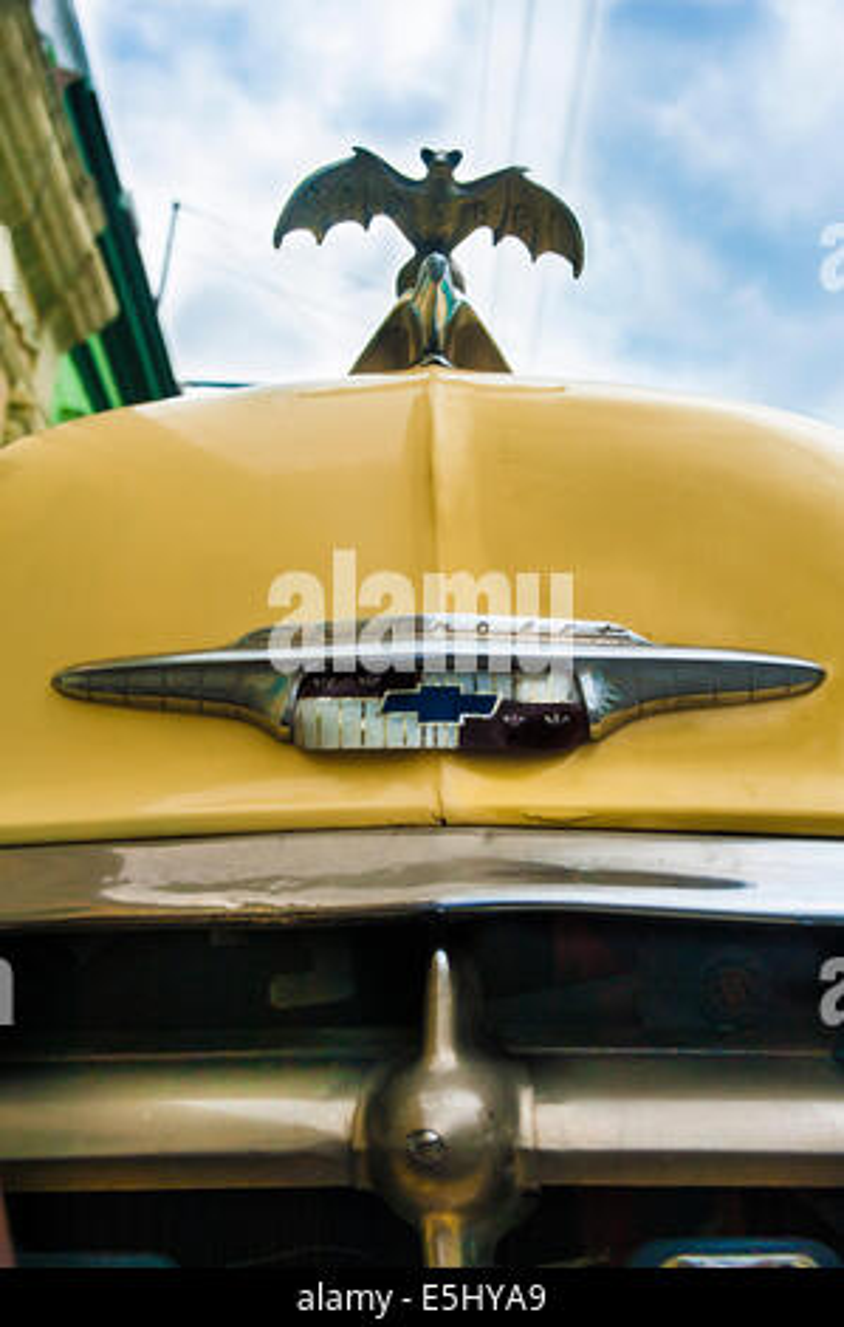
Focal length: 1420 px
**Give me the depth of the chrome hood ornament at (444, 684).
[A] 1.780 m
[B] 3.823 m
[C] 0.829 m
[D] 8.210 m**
[C] 0.829 m

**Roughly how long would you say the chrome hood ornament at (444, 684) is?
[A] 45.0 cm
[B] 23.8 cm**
[A] 45.0 cm

